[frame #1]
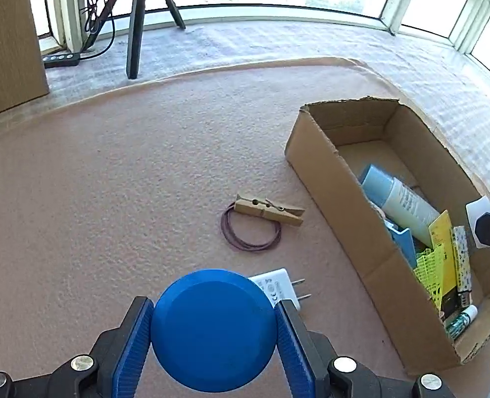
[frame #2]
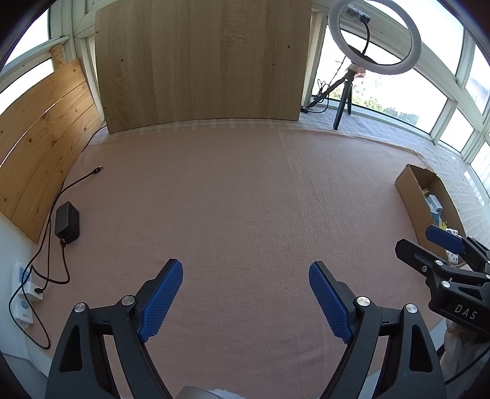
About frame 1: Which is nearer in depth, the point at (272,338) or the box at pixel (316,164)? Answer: the point at (272,338)
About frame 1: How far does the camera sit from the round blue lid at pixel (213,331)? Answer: 104 mm
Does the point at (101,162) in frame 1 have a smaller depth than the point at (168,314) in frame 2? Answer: no
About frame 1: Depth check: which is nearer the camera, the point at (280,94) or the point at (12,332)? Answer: the point at (12,332)
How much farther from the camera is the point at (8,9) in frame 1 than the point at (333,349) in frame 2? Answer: 42 mm
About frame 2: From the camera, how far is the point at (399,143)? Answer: 505 mm
